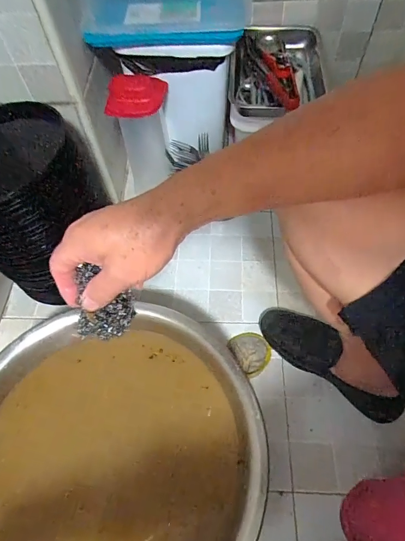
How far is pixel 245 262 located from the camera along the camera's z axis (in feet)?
2.751

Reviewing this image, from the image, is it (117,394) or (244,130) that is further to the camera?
(244,130)

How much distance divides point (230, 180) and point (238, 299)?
1.750 ft

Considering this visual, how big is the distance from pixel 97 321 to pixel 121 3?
65.9 centimetres

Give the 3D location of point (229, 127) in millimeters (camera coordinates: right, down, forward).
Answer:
(66, -347, 877)

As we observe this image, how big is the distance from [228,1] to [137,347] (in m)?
0.779

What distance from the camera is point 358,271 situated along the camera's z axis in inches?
14.49

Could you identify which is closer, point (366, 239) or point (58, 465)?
point (366, 239)

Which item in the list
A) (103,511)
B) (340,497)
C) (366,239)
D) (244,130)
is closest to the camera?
(366,239)

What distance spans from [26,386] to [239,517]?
1.261 feet

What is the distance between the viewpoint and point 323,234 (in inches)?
14.39

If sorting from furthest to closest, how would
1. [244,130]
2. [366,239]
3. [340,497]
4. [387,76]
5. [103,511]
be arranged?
1. [244,130]
2. [340,497]
3. [103,511]
4. [366,239]
5. [387,76]

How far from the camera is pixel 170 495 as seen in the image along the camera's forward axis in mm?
537

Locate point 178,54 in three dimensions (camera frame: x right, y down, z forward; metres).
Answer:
(-0.047, -0.417, 0.697)

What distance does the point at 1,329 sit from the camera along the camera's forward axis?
0.745 meters

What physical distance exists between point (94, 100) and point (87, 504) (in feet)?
2.570

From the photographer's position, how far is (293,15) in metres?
0.923

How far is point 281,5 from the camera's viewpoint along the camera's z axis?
89.0 cm

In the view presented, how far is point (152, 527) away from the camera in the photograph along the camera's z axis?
20.10 inches

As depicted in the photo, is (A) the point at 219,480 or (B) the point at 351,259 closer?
(B) the point at 351,259

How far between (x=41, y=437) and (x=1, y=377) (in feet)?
0.378

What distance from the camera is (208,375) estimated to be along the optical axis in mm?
610

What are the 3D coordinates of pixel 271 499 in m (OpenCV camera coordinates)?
(0.115, 0.383, 0.605)
